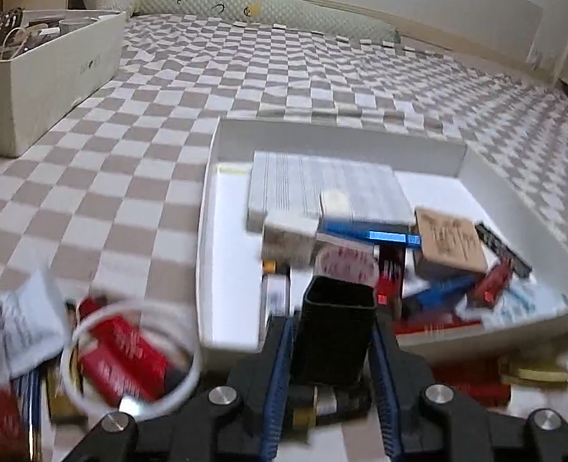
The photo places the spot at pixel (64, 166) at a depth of 12.9 in.
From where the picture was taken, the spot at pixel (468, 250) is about 11.0 in away.
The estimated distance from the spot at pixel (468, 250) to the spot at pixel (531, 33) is 60.5 in.
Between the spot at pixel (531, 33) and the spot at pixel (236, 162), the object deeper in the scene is the spot at pixel (531, 33).
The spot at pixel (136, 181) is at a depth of 13.0 in.
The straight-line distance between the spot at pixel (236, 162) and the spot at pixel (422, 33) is 47.1 in.
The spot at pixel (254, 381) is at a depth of 3.2 in.
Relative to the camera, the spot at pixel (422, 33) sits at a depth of 46.1 in.
